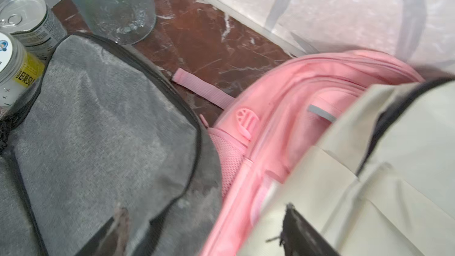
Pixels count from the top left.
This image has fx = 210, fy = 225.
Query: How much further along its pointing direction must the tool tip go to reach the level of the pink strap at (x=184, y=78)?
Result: around 26.2 cm
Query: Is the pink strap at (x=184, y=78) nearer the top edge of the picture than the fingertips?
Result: yes
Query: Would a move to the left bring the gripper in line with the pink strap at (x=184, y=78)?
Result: yes
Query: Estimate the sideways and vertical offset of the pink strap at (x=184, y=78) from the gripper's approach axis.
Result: left by 3.7 cm / down by 3.7 cm
